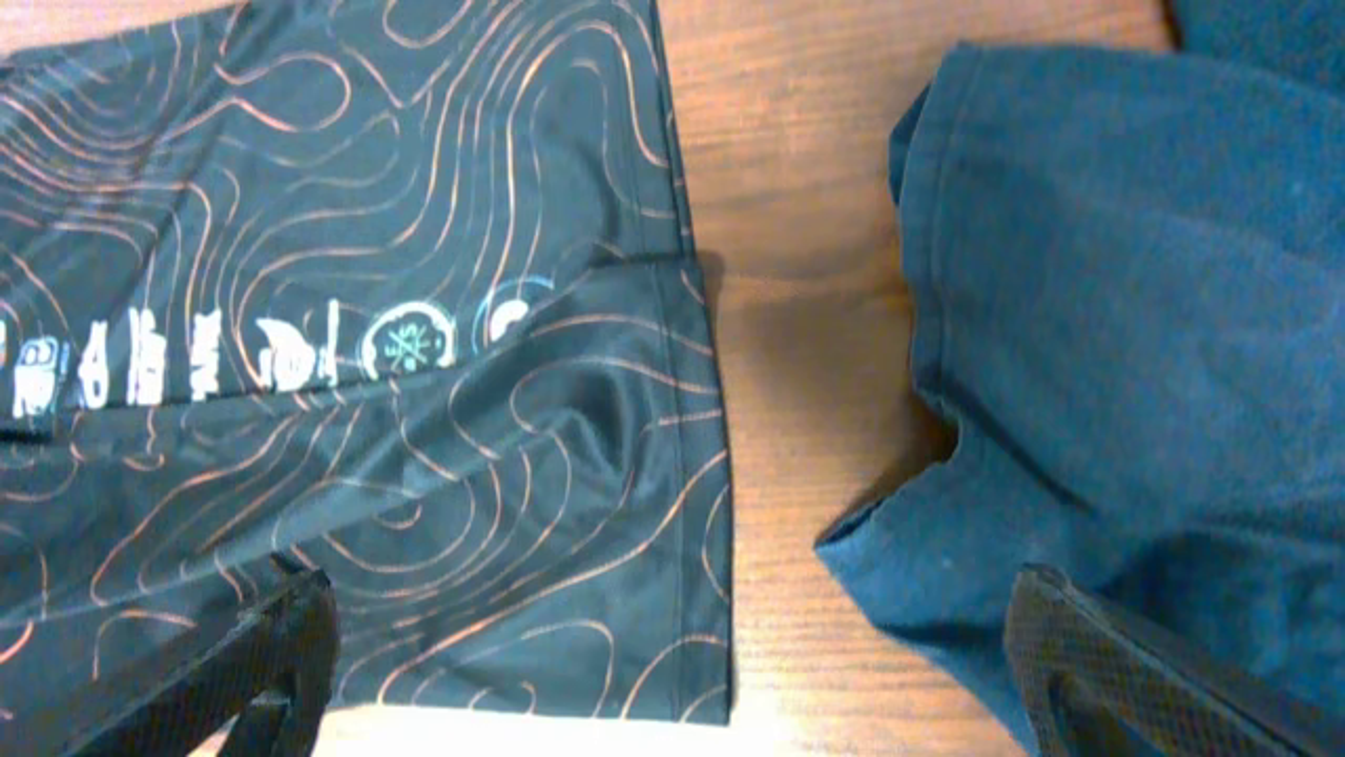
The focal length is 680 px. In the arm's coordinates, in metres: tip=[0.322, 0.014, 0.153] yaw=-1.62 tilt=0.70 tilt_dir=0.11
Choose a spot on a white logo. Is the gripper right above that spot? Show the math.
White logo: pixel (95, 379)
Spot straight below the gripper: (726, 584)
Error right in the image ~ -0.285 m
Error up in the image ~ 0.084 m
Image right, in the arm's axes = (cos(yaw), sin(yaw)) = (cos(-1.62), sin(-1.62)) = (-0.049, -0.999)
Image up, in the arm's axes = (-sin(yaw), cos(yaw)) = (0.999, -0.049)
Move = error right * image right + error up * image up = -0.285 * (-0.049, -0.999) + 0.084 * (0.999, -0.049) = (0.098, 0.281) m
Goal = tip + move = (0.322, 0.014) + (0.098, 0.281) = (0.420, 0.295) m
Distance to move = sqrt(0.098**2 + 0.281**2) = 0.298 m
Lined up (within 0.02 m)? 0.298 >= 0.02, so no
